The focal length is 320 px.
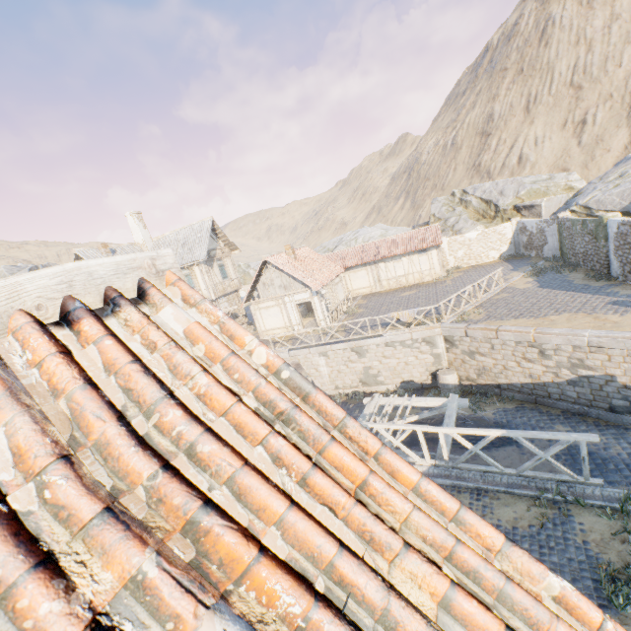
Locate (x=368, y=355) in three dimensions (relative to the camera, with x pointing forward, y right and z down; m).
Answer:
(18.14, 3.03, 2.30)

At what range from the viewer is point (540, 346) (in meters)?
12.8

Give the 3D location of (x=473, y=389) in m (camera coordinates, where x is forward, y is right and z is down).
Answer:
(15.91, 7.98, 3.75)

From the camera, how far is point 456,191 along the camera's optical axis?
36.3m

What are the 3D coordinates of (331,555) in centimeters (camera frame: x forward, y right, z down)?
(109, 6, 83)

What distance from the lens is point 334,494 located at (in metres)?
1.25

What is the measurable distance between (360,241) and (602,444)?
34706 mm

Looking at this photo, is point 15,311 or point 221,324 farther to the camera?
point 221,324

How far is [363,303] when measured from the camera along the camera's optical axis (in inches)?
1059

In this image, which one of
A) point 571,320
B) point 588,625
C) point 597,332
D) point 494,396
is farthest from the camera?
point 494,396

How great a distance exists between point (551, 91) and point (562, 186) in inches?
1373

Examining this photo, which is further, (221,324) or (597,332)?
(597,332)

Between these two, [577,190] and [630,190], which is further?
[577,190]

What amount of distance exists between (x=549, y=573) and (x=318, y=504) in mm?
1067

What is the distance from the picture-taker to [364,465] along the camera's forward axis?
140 cm

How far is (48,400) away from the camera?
114 cm

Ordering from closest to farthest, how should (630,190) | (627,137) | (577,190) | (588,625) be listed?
(588,625), (630,190), (577,190), (627,137)

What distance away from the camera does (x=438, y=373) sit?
53.8 ft

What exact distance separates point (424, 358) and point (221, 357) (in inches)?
668

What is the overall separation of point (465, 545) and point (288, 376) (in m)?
1.05

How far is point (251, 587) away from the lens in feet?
3.15

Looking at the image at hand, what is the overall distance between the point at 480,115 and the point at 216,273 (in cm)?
6450

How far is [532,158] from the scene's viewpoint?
45281mm
